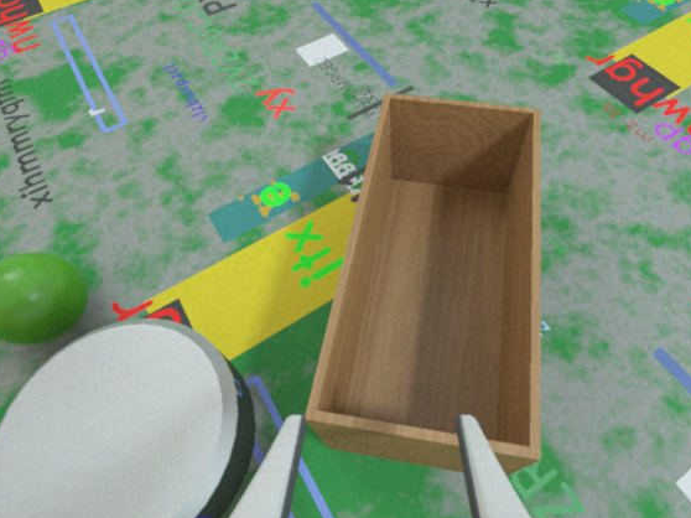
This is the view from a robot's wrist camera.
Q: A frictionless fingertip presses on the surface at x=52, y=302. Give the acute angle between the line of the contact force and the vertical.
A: approx. 63 degrees
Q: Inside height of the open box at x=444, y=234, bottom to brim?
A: approx. 5.8 centimeters
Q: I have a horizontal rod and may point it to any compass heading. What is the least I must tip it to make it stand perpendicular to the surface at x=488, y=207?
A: approx. 90 degrees
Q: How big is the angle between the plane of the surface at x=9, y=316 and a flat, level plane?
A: approx. 48 degrees
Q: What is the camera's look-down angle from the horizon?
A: approx. 61 degrees
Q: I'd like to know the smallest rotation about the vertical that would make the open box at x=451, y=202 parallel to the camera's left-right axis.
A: approx. 78 degrees
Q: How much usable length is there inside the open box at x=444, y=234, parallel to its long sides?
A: approx. 13.4 centimeters
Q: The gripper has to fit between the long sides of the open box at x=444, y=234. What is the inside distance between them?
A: approx. 6.3 centimeters
